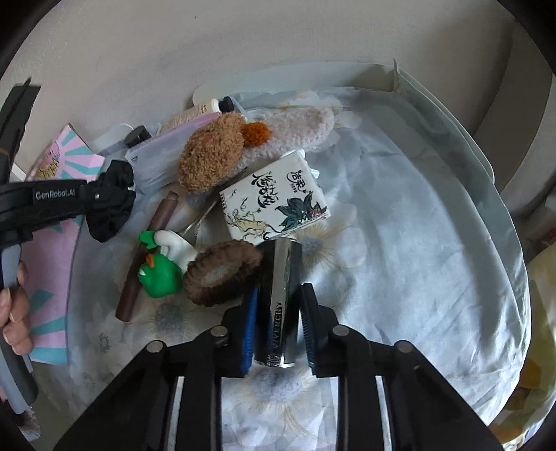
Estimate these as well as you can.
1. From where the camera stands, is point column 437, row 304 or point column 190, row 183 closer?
Point column 437, row 304 sits closer.
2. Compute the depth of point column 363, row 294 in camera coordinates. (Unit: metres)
Roughly 0.120 meters.
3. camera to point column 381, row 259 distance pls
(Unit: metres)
I'd say 0.125 meters.
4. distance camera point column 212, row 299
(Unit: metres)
Roughly 0.119 meters from the viewpoint.
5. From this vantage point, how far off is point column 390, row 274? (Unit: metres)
Depth: 0.120 meters.
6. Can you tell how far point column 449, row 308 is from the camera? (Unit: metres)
It's about 0.102 meters away.
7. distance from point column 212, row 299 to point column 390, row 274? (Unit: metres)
My estimate is 0.110 meters.
